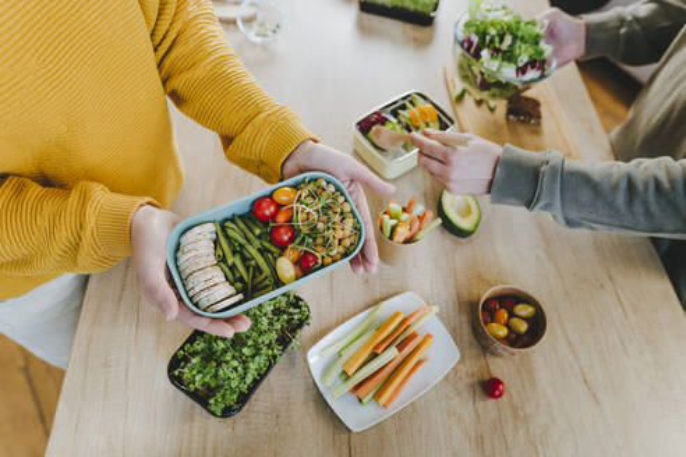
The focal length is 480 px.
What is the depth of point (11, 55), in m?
0.416
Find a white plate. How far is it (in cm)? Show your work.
Pixel: (414, 385)
Edges: (326, 400), (446, 330)
Size in the image = √((446 - 326)² + (400 - 330)²) = 139 px
True size ≈ 17.3 cm
Depth = focal length × true size / size in the image = 480 × 17.3 / 139 = 59.7 cm
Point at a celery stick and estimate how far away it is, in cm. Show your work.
Pixel: (366, 371)
Edges: (332, 394), (396, 349)
Size in the image = √((396 - 332)² + (394 - 349)²) = 78 px
True size ≈ 9.7 cm
Depth = focal length × true size / size in the image = 480 × 9.7 / 78 = 59.7 cm
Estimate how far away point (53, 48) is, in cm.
44.5
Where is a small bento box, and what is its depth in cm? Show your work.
Pixel: (264, 244)
Edges: (174, 280), (354, 206)
Size in the image = √((354 - 174)² + (280 - 206)²) = 195 px
True size ≈ 22.8 cm
Depth = focal length × true size / size in the image = 480 × 22.8 / 195 = 56.1 cm
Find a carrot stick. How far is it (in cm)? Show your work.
Pixel: (388, 367)
Edges: (359, 396), (418, 335)
Size in the image = √((418 - 359)² + (396 - 335)²) = 85 px
True size ≈ 10.5 cm
Depth = focal length × true size / size in the image = 480 × 10.5 / 85 = 59.3 cm
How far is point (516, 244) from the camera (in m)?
0.722
